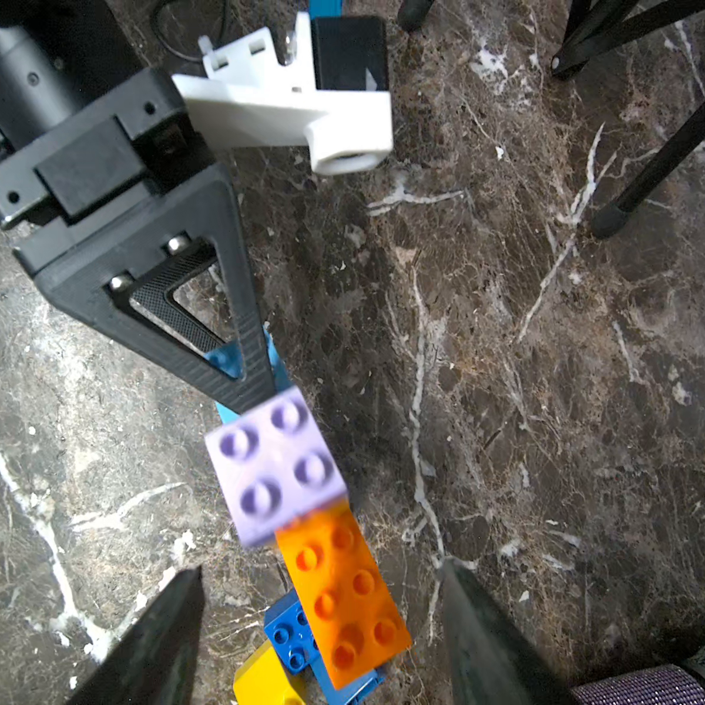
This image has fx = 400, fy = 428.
The blue brick seen at 287,630 sits 171 mm from the gripper's fingertips.
Along where the gripper points, the separation between its tips and the lilac brick seen at 271,459 is 49 mm.
From the hand's current position, the lilac brick seen at 271,459 is to the left.
